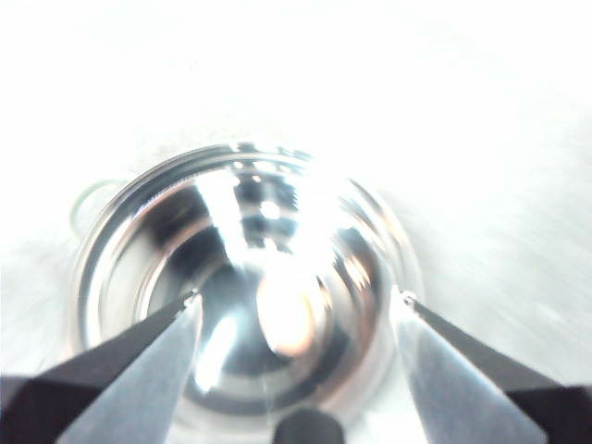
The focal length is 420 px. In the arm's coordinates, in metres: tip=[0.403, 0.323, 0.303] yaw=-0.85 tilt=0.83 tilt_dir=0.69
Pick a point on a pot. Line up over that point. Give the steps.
Pot: pixel (98, 260)
Going straight down, the gripper lands at: (287, 381)
Error right in the picture ≈ -0.132 m
Error up in the picture ≈ 0.064 m
Picture right, in the arm's axes = (cos(yaw), sin(yaw)) = (cos(-0.85), sin(-0.85)) = (0.660, -0.751)
Picture up, in the arm's axes = (-sin(yaw), cos(yaw)) = (0.751, 0.660)
Move = error right × picture right + error up × picture up = -0.132 × (0.660, -0.751) + 0.064 × (0.751, 0.660) = (-0.039, 0.141) m
Goal = tip + move = (0.403, 0.323) + (-0.039, 0.141) = (0.364, 0.464) m
Length of the move = √((-0.039)² + 0.141²) = 0.146 m
Lined up before moving (within 0.02 m)? 0.146 ≥ 0.02, so no
